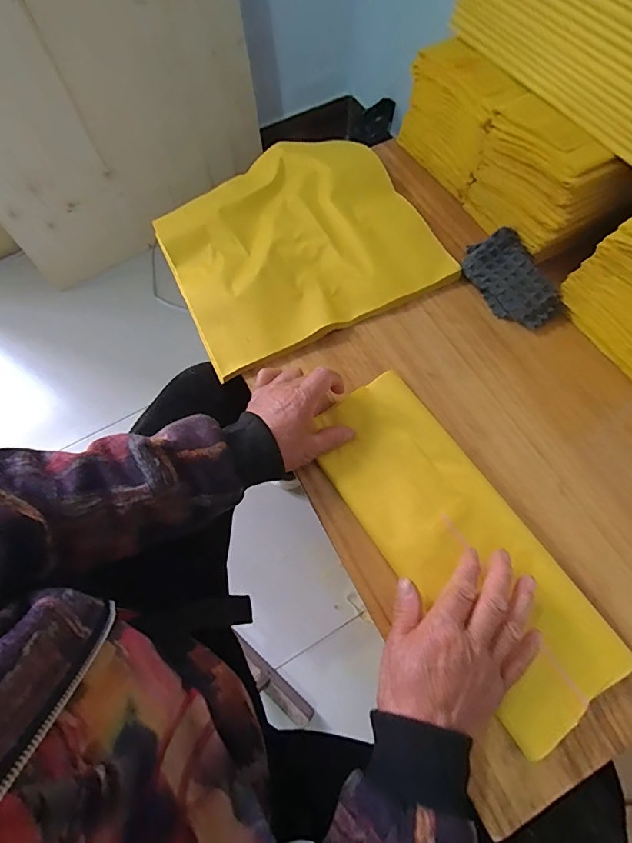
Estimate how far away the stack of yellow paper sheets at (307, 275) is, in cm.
51.5
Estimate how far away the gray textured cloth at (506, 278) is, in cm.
47.8
